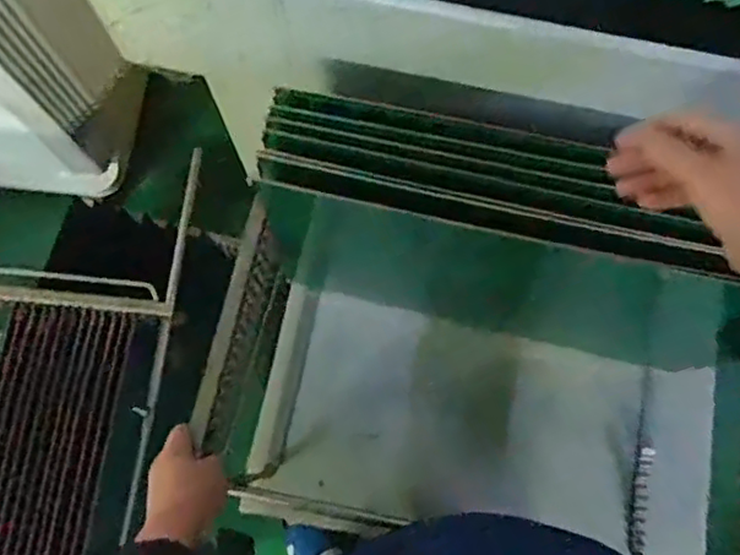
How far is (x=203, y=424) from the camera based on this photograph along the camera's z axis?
696 mm

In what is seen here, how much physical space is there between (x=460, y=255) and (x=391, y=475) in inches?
12.72

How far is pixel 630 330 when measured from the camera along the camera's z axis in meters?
0.975

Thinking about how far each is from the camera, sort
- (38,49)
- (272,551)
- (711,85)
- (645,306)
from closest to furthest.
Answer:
(711,85)
(272,551)
(645,306)
(38,49)

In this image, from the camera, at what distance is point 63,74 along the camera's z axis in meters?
1.197

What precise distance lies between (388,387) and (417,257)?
0.635 ft

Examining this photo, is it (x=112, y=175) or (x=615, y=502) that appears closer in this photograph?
(x=615, y=502)

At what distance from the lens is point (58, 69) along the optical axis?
118.6 cm

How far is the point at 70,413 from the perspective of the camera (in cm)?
95.6

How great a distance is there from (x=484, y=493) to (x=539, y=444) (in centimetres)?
10.0

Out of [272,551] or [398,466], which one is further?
[398,466]

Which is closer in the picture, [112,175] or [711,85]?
[711,85]

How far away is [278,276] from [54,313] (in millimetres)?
304

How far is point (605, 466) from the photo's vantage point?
37.71 inches

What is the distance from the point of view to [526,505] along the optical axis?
956 millimetres

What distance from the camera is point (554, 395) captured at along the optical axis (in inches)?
38.18

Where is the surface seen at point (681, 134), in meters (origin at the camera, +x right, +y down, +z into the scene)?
(0.227, -0.104, 0.504)

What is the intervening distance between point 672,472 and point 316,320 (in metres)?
0.524

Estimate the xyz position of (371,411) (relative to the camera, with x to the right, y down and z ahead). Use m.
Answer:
(0.003, 0.186, 0.998)

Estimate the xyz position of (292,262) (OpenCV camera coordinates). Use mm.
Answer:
(-111, -22, 1011)

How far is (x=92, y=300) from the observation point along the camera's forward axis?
0.970 meters

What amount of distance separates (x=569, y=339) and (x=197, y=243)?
2.154 ft

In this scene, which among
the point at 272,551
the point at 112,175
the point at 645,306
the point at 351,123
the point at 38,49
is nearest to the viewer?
the point at 351,123
